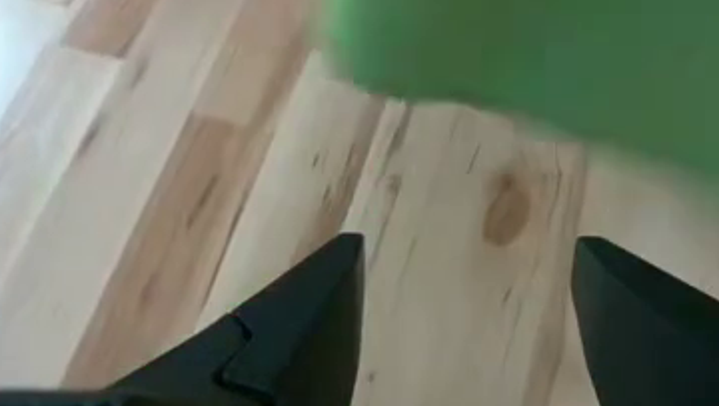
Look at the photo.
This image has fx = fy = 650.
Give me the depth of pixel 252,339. 7.1cm.
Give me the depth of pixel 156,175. 25.5cm.
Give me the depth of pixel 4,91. 27.9cm.
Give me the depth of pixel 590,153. 22.8cm.
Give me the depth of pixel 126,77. 27.1cm.
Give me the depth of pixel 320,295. 8.2cm.
